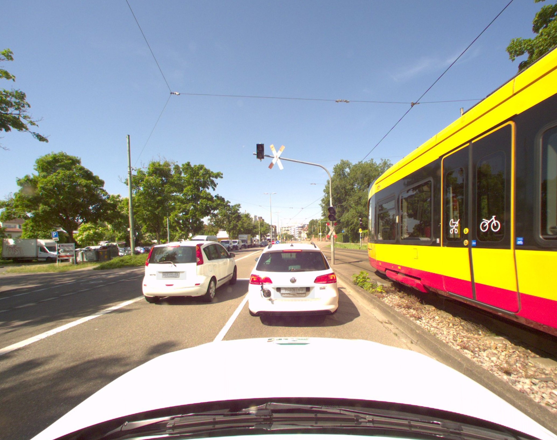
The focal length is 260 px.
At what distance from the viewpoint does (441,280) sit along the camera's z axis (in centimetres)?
462

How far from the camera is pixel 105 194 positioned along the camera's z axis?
78.7 ft

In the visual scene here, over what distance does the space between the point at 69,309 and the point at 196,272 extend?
3165 mm

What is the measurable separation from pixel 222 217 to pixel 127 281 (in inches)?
1430

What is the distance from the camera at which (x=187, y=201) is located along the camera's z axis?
35.1 metres

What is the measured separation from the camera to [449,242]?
4254 mm

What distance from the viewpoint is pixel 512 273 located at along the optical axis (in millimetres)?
3098

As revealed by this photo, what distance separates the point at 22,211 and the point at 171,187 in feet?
35.7

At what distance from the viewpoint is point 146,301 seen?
20.8 feet

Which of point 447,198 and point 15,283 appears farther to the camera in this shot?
point 15,283

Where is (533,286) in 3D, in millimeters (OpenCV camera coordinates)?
(2866, 747, 2820)

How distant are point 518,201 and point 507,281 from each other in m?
3.77

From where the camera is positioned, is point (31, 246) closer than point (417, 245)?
No

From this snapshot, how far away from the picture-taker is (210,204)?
3264 cm

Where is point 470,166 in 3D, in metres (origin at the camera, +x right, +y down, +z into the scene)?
(2.98, -0.81, 4.05)

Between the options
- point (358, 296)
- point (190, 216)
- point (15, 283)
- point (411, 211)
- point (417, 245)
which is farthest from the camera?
point (190, 216)

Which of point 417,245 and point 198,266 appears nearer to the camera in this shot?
point 417,245

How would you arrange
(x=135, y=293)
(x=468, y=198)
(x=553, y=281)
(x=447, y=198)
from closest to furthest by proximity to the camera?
(x=553, y=281) → (x=468, y=198) → (x=447, y=198) → (x=135, y=293)

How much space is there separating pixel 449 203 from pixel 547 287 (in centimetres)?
199

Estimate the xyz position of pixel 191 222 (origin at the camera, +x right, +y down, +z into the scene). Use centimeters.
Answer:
(-1209, 50, 3703)

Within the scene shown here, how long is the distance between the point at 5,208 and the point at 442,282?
29380mm

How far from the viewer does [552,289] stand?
2614mm

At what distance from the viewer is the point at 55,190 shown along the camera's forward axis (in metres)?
21.8
